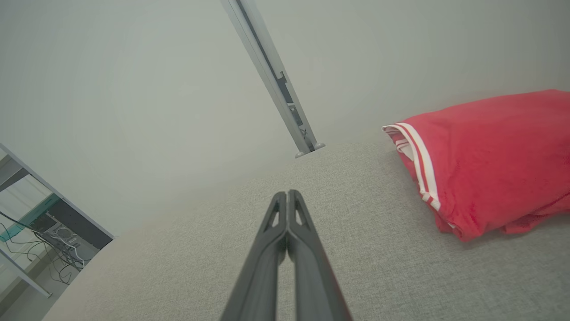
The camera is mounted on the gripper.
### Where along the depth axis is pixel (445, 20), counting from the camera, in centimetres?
55.6 centimetres from the camera.

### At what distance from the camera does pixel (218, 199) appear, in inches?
19.1 inches from the camera.

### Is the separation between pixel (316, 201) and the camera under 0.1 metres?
No

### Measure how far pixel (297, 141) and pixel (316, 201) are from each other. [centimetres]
About 48.0 centimetres apart.

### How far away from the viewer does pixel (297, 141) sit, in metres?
That's 0.769 metres.

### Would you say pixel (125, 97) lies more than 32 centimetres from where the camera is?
Yes

